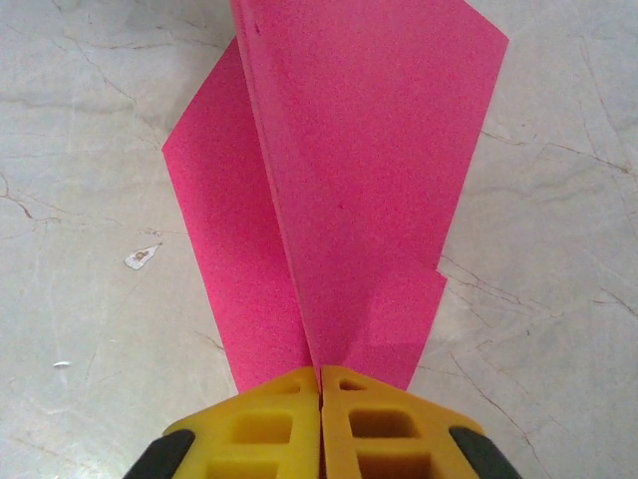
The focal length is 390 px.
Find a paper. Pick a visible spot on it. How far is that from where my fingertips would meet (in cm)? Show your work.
Where the fingertips would meet: pixel (320, 388), depth ≈ 9.3 cm
Paper: pixel (371, 92), depth ≈ 12.6 cm
Ahead = object depth − fingertip depth = 12.6 − 9.3 = 3.3 cm
Right of the fingertips ≈ 1.7 cm
Down from the fingertips ≈ -8.3 cm
Straight-line distance = √(ahead² + right² + down²) = √(3.3² + 1.7² + (-8.3)²) = 9.1 cm
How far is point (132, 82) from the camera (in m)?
0.137
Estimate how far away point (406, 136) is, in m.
0.127
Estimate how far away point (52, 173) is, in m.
0.125
